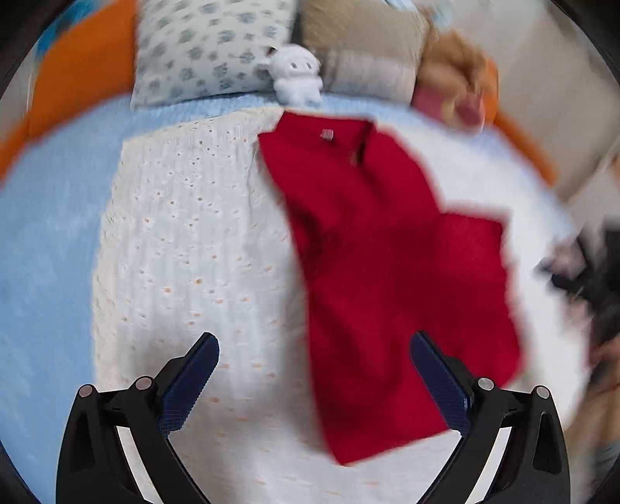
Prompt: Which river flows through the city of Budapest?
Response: The Danube

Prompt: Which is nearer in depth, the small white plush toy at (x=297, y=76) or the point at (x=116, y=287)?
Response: The point at (x=116, y=287).

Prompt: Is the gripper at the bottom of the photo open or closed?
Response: Open

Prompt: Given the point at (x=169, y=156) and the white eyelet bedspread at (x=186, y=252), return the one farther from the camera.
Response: The point at (x=169, y=156).

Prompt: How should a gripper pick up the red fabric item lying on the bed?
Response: Pinch a fold and lift gently

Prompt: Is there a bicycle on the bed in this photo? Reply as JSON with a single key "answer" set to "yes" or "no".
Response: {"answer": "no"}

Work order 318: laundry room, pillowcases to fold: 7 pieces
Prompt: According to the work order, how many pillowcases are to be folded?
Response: 7 pieces

